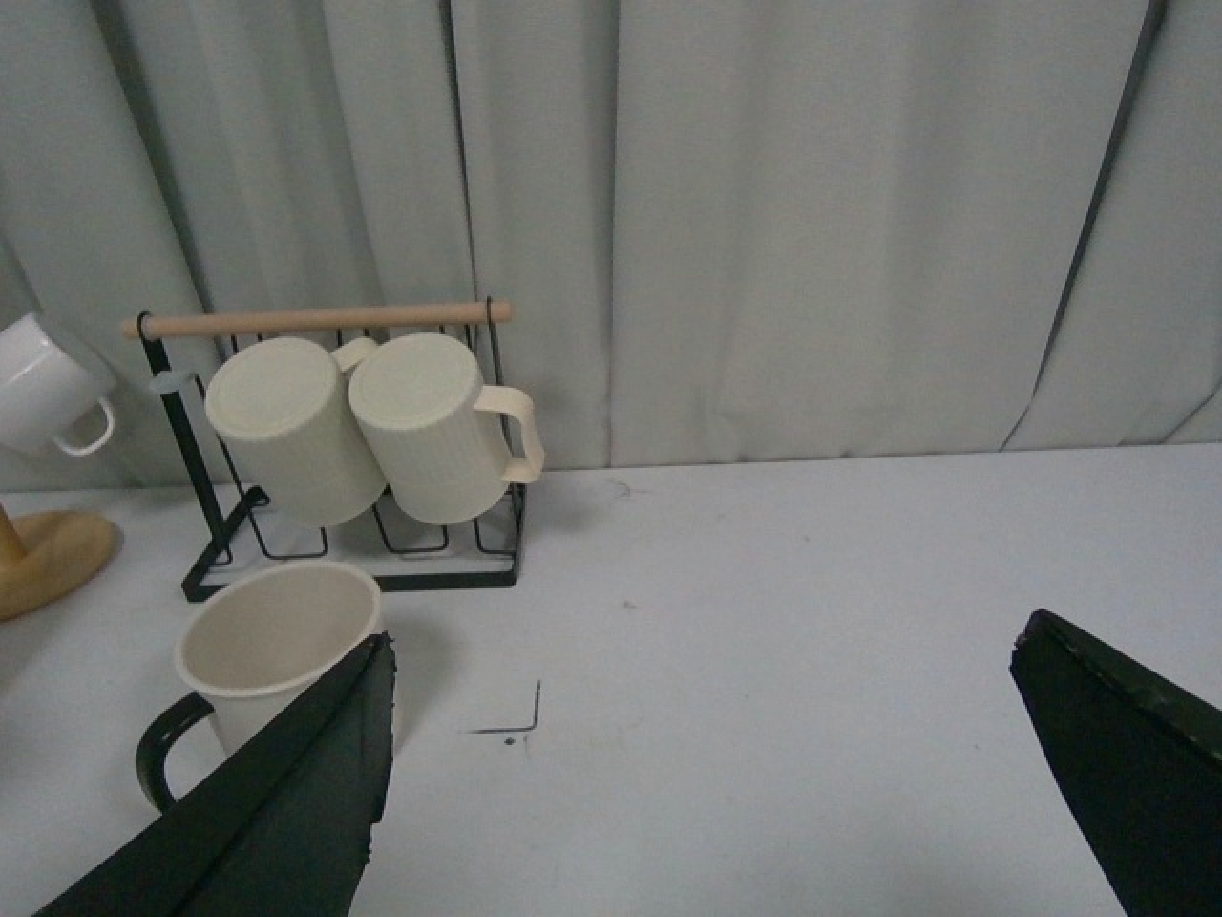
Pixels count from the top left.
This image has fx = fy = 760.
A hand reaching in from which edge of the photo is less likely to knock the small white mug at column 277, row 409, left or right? right
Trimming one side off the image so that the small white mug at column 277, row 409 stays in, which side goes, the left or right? right
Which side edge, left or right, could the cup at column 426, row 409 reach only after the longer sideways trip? right
